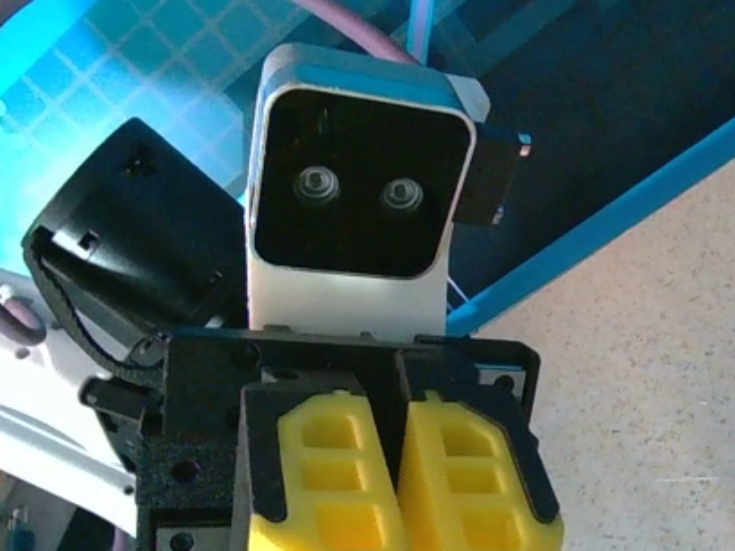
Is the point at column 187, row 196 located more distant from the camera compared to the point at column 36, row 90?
no
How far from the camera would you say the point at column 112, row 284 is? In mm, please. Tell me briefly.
225 mm or so.
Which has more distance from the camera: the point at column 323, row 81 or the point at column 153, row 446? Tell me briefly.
The point at column 153, row 446 is further away.
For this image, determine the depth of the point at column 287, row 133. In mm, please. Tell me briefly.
Estimated at 143 mm.
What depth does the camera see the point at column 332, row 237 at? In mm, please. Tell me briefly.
Roughly 159 mm from the viewpoint.
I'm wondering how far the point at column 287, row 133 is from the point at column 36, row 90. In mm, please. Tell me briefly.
Around 575 mm.
